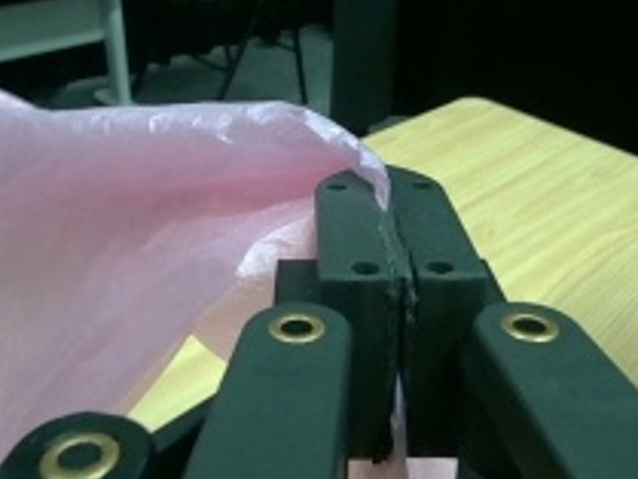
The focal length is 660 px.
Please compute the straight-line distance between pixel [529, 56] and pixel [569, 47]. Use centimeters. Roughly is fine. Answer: 10 centimeters
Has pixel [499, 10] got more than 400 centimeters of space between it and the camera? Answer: no
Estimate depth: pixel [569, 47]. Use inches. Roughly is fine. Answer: 53 inches
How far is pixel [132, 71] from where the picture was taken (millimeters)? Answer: 2367 millimeters
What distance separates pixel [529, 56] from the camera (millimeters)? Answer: 1435 millimeters
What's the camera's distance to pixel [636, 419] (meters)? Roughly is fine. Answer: 0.06 meters
